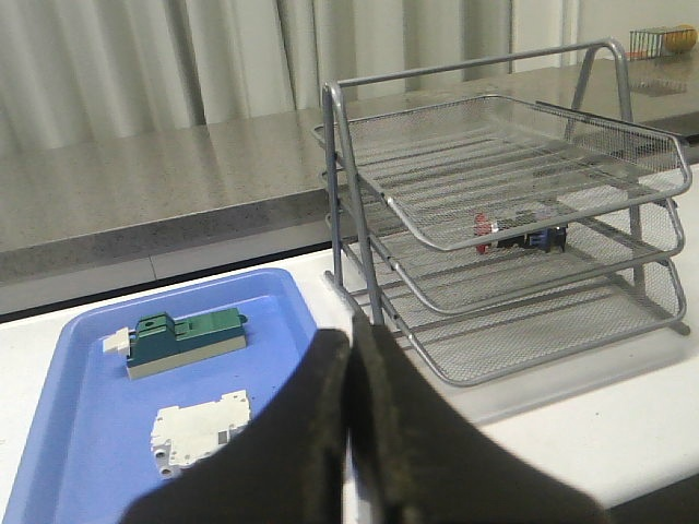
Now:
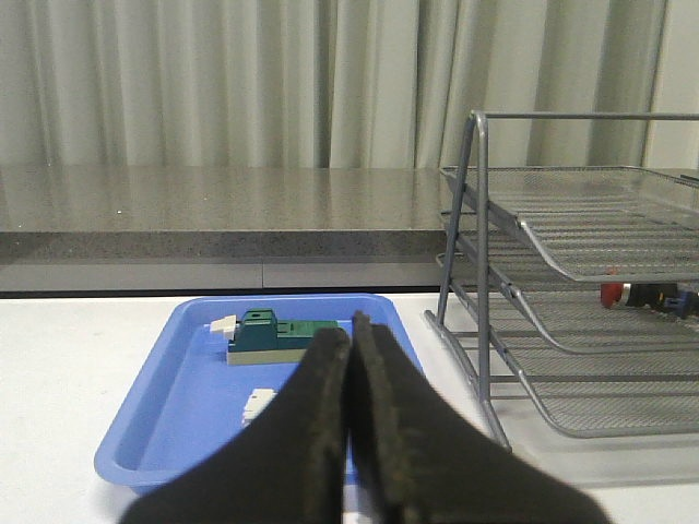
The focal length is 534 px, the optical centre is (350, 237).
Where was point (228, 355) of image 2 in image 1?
[129, 370]
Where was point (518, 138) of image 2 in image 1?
[392, 60]
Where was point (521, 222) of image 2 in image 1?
[388, 199]
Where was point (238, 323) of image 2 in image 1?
[132, 335]
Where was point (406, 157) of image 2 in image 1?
[285, 99]
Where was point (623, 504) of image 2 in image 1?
[513, 434]
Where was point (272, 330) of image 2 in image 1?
[170, 335]
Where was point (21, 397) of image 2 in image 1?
out of view
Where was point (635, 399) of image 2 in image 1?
[516, 326]
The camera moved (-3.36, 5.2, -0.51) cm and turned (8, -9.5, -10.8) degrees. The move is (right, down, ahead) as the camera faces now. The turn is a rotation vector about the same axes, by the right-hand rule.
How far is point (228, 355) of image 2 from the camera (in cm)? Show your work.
Match in image 1: (129, 370)
Lens distortion: small
Corrected for the turn = (129, 370) rotated by (-8, 9.5, 10.8) degrees = (193, 406)
Parallax in y = 406 - 355 = 51 px
Pixels from centre = 406 - 237 = 169 px
Depth = (focal length × move down - pixels from centre × move ahead) / parallax = (534 × 5.2 - 169 × (-0.51)) / 51 = (2776.8 - (-86.19)) / 51 = 2862.99 / 51 = 56.1 cm
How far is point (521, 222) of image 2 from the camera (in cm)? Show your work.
Match in image 1: (388, 199)
Lens distortion: small
Corrected for the turn = (388, 199) rotated by (-8, 9.5, 10.8) degrees = (478, 290)
Parallax in y = 290 - 222 = 68 px
Pixels from centre = 290 - 237 = 53 px
Depth = (focal length × move down - pixels from centre × move ahead) / parallax = (534 × 5.2 - 53 × (-0.51)) / 68 = (2776.8 - (-27.03)) / 68 = 2803.83 / 68 = 41.2 cm
